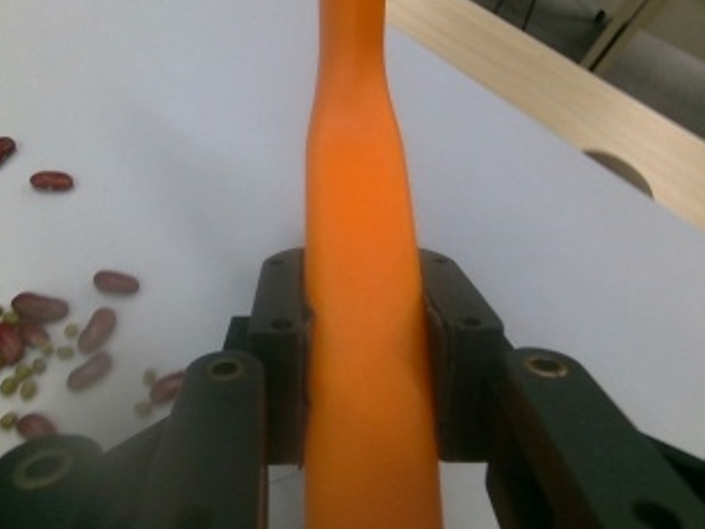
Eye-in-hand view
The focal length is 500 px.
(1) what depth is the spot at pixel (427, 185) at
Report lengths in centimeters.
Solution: Approximately 22.2 centimeters.
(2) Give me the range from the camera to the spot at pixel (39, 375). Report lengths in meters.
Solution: Approximately 0.146 meters.
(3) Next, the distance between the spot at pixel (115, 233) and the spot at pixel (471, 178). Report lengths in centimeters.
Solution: Approximately 15.3 centimeters.
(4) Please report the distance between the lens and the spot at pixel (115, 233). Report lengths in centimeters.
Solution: Approximately 17.6 centimeters.
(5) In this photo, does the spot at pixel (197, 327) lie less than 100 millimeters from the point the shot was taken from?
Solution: No.
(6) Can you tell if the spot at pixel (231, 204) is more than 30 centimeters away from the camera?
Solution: No.
